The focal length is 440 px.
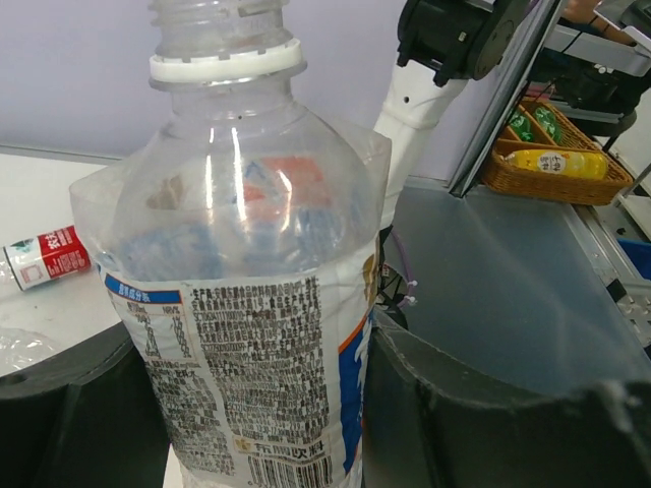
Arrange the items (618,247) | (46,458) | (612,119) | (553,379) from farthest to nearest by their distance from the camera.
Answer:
(612,119) > (618,247) > (553,379) > (46,458)

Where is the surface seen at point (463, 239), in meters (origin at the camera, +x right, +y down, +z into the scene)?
(0.240, -0.008, 0.802)

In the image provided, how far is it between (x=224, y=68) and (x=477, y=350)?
2.092 ft

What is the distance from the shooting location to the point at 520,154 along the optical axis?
93.3 cm

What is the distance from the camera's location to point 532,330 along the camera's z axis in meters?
0.688

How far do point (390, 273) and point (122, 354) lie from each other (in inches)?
24.98

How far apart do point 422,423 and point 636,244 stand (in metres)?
1.631

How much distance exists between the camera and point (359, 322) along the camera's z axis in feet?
0.297

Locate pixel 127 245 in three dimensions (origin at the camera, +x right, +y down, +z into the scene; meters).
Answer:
(-0.036, 0.000, 0.076)

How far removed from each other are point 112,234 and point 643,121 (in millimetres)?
3026

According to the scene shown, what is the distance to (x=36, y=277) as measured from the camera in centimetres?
53.0

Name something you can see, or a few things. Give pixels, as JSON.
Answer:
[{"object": "clear bottle", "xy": [245, 305]}]

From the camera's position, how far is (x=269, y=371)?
0.084 m

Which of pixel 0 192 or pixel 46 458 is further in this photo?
pixel 0 192

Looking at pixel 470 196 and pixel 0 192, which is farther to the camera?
pixel 470 196

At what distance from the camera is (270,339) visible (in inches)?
3.15

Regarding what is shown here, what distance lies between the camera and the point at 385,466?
0.093 m

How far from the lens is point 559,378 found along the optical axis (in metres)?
0.638
